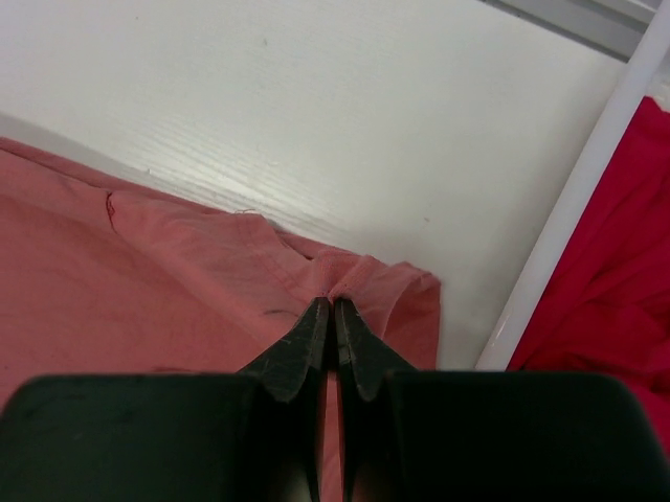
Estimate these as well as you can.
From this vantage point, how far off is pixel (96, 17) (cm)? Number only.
30.9
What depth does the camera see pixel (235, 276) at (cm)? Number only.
27.6
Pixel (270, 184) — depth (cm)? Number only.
30.6
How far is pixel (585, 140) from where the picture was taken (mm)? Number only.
303
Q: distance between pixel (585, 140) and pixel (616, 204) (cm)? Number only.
5.6
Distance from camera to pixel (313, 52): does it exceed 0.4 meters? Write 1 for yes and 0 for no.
0
